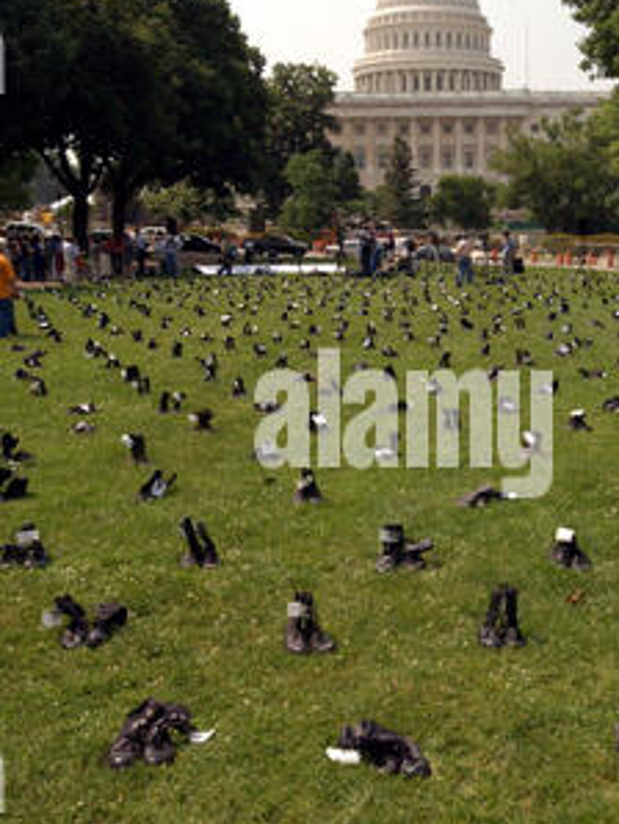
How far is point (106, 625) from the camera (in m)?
6.98
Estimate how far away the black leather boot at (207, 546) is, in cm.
829.7
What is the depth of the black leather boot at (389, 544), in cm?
823.4
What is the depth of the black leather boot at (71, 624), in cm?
692.2
